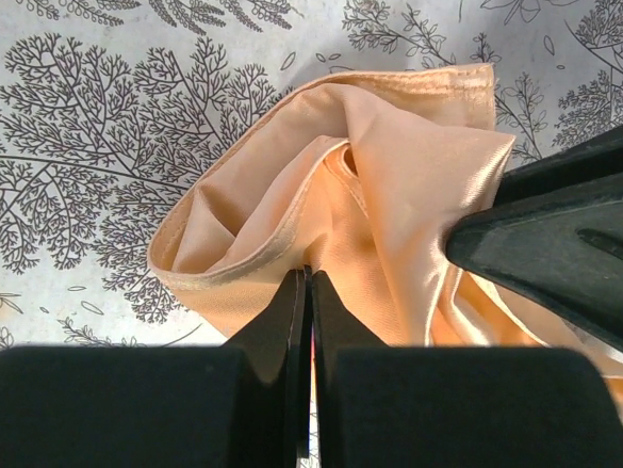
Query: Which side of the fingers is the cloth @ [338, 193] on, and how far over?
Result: Right: 0.009 m.
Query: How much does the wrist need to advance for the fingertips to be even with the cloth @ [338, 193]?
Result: 0.022 m.
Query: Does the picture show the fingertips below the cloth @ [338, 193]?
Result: Yes.
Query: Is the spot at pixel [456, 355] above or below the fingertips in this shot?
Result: Below.
